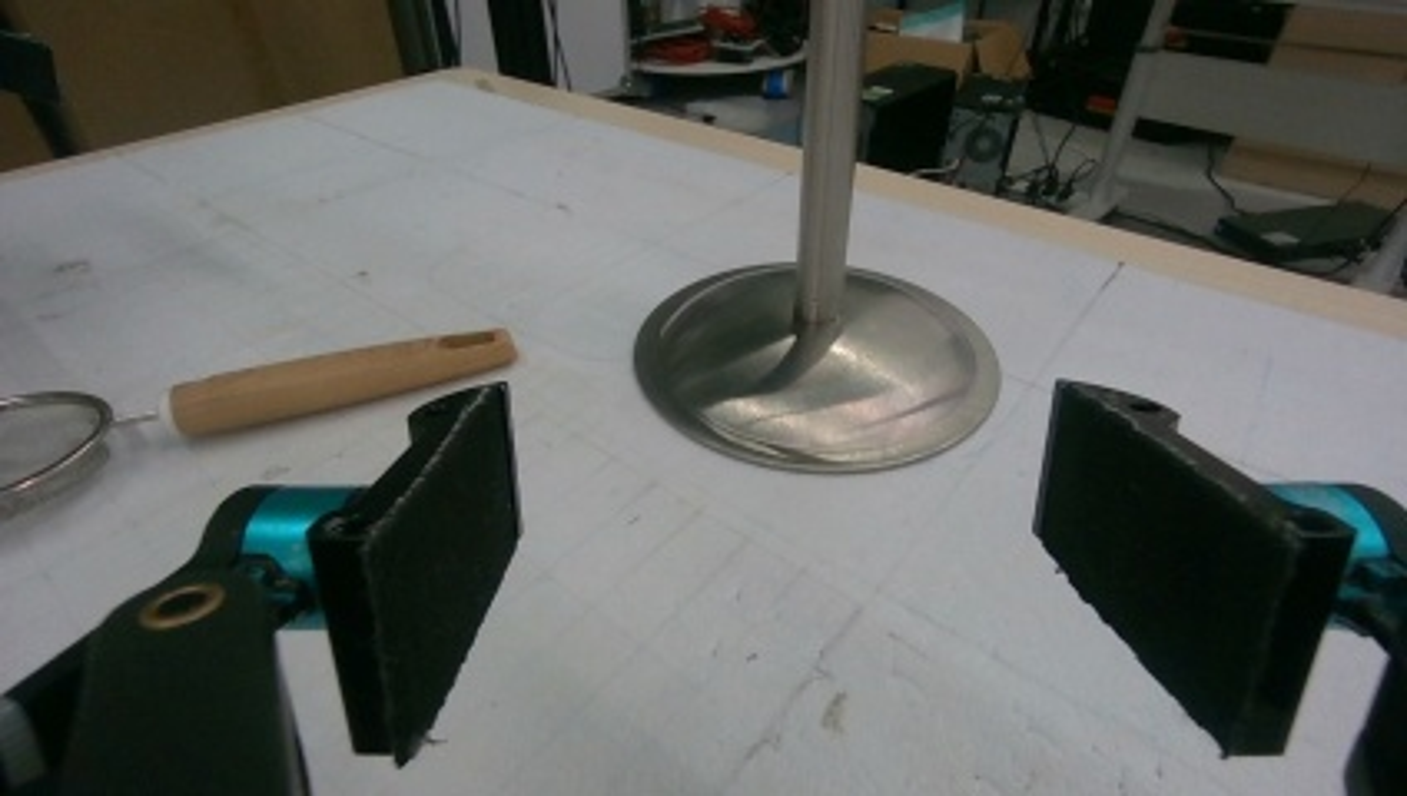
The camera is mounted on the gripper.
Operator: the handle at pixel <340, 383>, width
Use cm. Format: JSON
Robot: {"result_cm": 2.0}
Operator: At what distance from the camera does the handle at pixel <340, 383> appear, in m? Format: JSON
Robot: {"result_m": 0.266}
